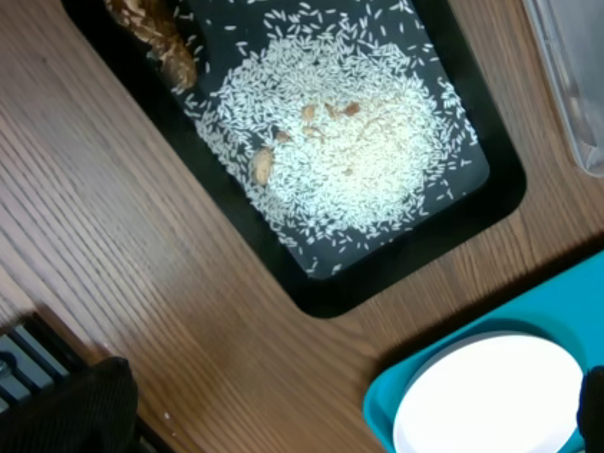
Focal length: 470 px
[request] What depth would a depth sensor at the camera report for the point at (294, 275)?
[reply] approx. 14.5 in
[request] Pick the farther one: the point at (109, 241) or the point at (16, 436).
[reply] the point at (109, 241)
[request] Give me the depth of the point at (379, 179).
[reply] approx. 13.4 in
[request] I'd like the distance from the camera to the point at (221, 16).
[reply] approx. 11.6 in
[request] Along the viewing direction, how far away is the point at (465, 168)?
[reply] approx. 13.4 in
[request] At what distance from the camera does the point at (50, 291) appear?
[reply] approx. 14.4 in
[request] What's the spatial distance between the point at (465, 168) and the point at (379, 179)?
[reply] approx. 2.6 in
